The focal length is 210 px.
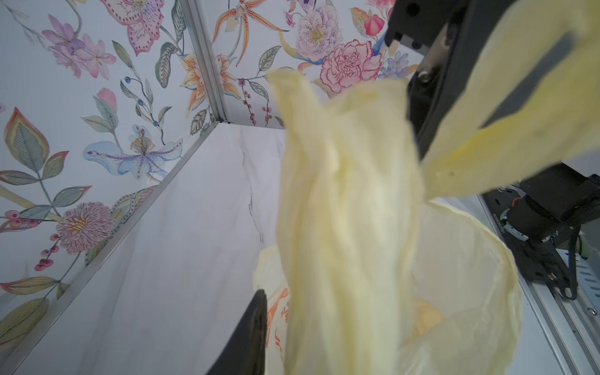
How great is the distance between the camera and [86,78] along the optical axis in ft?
1.216

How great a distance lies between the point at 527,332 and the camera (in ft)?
0.976

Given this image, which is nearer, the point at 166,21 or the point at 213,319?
the point at 213,319

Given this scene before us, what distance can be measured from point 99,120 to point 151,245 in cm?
24.4

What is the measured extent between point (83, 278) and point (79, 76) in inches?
13.08

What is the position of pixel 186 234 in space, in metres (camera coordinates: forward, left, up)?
(0.412, 0.217, -0.094)

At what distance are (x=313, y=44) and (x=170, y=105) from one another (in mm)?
408

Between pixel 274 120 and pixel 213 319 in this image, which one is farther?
pixel 274 120

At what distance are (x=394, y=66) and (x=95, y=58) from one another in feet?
2.122

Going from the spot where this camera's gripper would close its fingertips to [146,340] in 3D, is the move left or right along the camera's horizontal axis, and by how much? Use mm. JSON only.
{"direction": "left", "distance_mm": 213}

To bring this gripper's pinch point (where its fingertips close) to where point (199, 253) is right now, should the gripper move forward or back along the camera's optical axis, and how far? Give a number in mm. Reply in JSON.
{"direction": "forward", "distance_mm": 289}

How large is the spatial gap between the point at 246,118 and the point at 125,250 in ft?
1.661

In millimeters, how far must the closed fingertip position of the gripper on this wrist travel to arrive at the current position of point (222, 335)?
276

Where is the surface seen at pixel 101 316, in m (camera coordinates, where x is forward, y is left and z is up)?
(0.318, 0.296, -0.190)

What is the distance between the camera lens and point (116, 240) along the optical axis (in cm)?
42.1

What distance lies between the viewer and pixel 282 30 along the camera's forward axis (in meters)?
0.549

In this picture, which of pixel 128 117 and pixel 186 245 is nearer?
pixel 186 245

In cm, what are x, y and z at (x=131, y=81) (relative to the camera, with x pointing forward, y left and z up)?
(44.8, 35.4, 20.2)

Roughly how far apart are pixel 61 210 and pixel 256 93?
1.724 ft

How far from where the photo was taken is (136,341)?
297mm

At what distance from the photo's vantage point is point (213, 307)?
325 millimetres

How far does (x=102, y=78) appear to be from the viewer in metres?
0.393

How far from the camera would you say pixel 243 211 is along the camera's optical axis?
0.447m

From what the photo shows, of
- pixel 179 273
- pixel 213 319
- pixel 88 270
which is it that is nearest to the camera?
pixel 213 319

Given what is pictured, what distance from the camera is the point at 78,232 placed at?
38.2cm

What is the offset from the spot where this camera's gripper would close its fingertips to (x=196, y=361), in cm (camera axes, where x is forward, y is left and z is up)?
(18.5, 13.4, -17.3)

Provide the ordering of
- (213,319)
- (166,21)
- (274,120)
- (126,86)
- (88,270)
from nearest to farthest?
1. (213,319)
2. (88,270)
3. (126,86)
4. (166,21)
5. (274,120)
